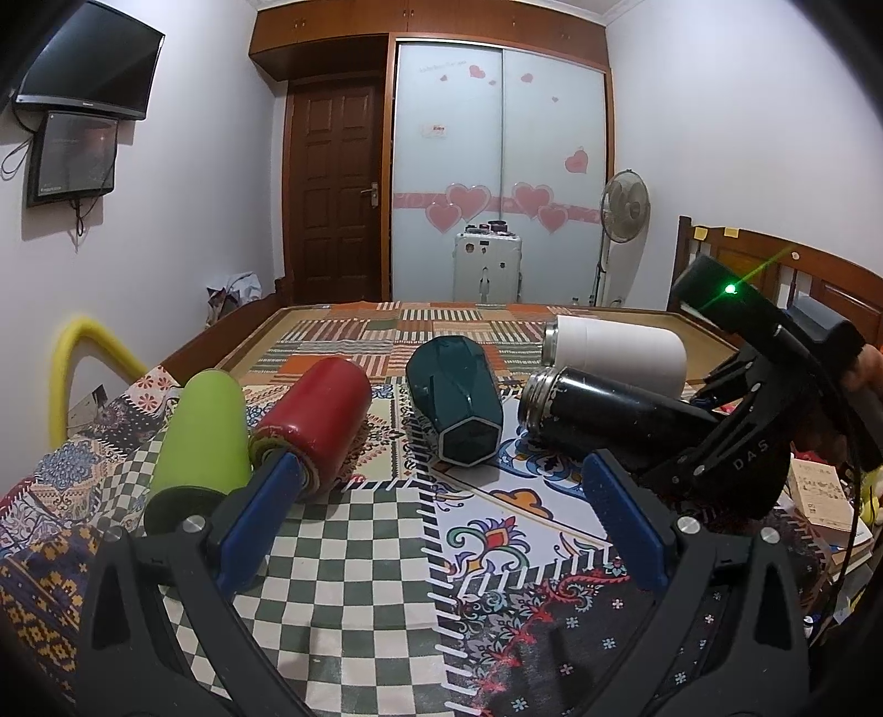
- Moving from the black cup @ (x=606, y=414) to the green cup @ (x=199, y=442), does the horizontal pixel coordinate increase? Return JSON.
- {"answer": "no"}
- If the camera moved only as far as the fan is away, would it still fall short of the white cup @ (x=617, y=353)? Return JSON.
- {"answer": "no"}
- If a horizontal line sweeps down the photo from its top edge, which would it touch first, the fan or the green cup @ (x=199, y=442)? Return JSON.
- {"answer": "the fan"}
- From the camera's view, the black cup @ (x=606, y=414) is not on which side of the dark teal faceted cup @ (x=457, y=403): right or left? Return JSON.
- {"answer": "left"}
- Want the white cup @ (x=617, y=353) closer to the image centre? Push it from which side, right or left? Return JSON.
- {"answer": "right"}
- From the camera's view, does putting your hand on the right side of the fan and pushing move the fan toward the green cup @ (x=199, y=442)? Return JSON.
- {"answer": "yes"}
